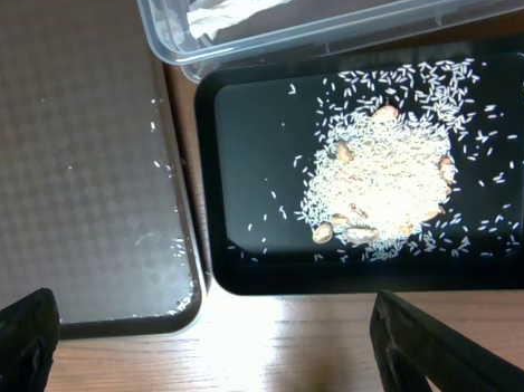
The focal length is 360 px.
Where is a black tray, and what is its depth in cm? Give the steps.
Location: (249, 146)
Opposite edges: (381, 53), (406, 289)
Size in pixels = sqrt((406 - 381)^2 + (289 - 53)^2) = 237 px
True size: about 20.0 cm
Depth = focal length * true size / size in pixels = 360 * 20.0 / 237 = 30.4 cm
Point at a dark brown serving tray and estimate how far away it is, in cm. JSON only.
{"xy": [10, 77], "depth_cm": 33.9}
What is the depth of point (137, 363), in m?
0.388
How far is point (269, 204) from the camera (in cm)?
32.8
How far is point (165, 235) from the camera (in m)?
0.349
